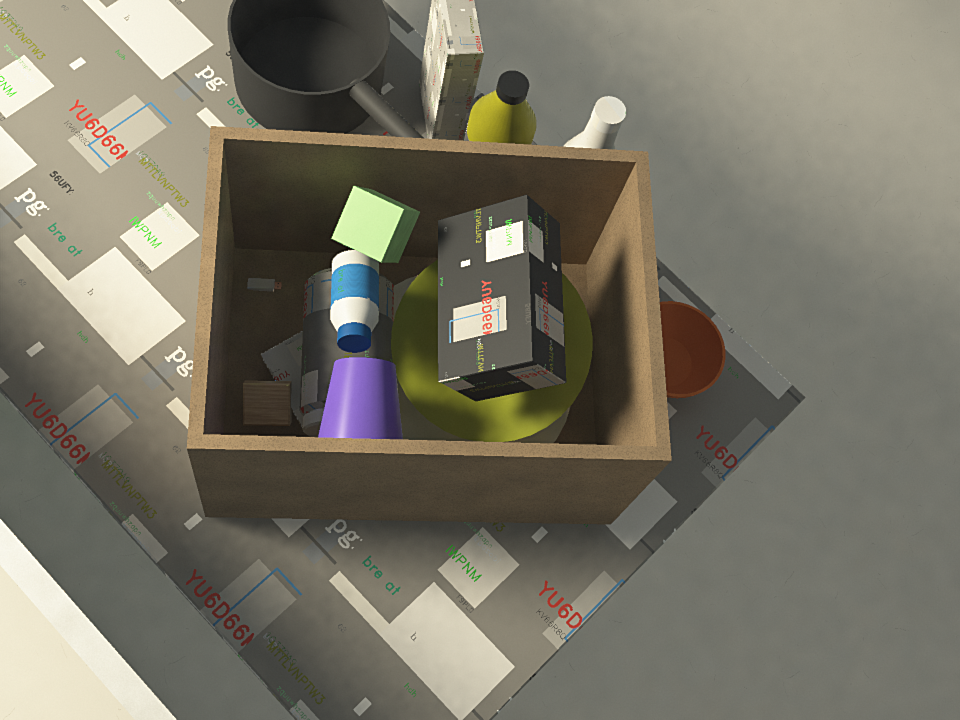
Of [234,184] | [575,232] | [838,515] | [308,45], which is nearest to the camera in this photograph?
[234,184]

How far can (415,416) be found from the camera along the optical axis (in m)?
1.257

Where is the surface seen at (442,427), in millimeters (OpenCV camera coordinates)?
(-35, 63, 1166)

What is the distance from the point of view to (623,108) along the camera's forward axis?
3.804 feet

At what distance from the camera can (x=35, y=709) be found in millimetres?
1917

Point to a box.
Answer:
(500, 300)

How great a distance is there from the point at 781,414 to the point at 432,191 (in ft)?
1.459

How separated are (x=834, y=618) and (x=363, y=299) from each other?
1.359m

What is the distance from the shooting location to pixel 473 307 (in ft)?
3.599

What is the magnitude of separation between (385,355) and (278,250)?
0.722ft

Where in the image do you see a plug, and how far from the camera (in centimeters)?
[263, 284], 128.4 centimeters

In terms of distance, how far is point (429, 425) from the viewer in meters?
1.256

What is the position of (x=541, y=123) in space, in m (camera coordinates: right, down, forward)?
(0.120, -0.463, 2.435)

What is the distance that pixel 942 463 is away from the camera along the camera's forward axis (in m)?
2.281

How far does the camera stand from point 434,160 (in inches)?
45.04

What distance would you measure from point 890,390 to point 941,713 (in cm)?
58.3

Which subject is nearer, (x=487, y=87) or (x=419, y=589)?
(x=419, y=589)

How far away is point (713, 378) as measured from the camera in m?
1.284

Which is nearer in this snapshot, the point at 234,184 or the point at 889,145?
the point at 234,184
